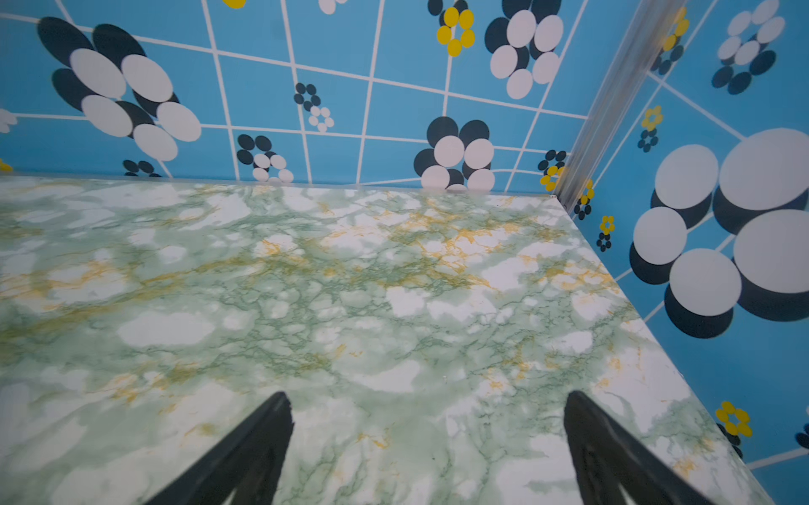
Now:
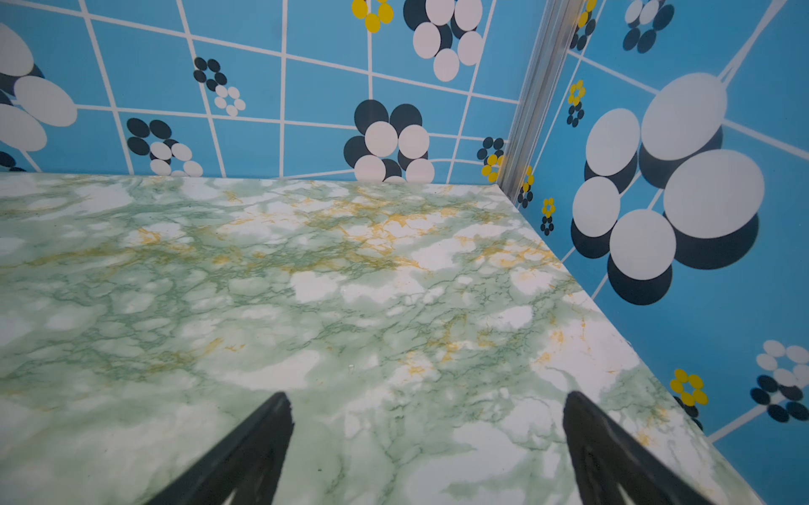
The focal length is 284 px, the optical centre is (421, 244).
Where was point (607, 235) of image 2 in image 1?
[668, 265]
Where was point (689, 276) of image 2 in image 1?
[750, 321]
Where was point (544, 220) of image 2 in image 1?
[601, 236]
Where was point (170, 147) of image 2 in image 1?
[269, 157]
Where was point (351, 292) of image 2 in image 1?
[435, 309]
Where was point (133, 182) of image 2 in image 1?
[246, 191]
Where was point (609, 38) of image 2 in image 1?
[697, 70]
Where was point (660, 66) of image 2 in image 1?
[750, 112]
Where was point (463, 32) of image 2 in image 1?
[540, 53]
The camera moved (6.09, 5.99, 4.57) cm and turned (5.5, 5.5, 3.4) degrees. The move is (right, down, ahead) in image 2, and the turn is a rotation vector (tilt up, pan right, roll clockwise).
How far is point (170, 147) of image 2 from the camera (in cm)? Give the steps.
In image 1: (269, 157)
Lens distortion: small
Corrected for the turn = (269, 157) rotated by (-5.5, -5.5, -3.4) degrees = (232, 192)
Parallax in x = 232 − 170 = 62 px
Pixels from centre = 232 − 421 = -189 px
Depth = (focal length × move right − pixels from centre × move ahead) ÷ parallax = (284 × 6.09 − (-189) × 4.57) ÷ 62 = (1729.56 − (-863.73)) ÷ 62 = 2593.29 ÷ 62 = 41.8 cm
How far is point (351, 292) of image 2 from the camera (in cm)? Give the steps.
In image 1: (435, 309)
Lens distortion: small
Corrected for the turn = (435, 309) rotated by (-5.5, -5.5, -3.4) degrees = (412, 338)
Parallax in x = 412 − 351 = 61 px
Pixels from centre = 412 − 421 = -9 px
Depth = (focal length × move right − pixels from centre × move ahead) ÷ parallax = (284 × 6.09 − (-9) × 4.57) ÷ 61 = (1729.56 − (-41.13)) ÷ 61 = 1770.69 ÷ 61 = 29.0 cm
